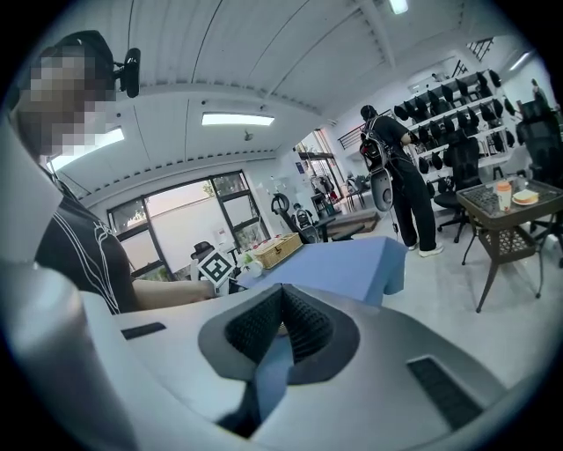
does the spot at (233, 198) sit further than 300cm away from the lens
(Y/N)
Y
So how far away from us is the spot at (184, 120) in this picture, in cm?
152.2cm
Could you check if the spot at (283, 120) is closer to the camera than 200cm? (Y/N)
N
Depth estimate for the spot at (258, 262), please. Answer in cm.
69.2cm
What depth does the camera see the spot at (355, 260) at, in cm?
45.5cm
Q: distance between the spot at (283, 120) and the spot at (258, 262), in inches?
125.9in
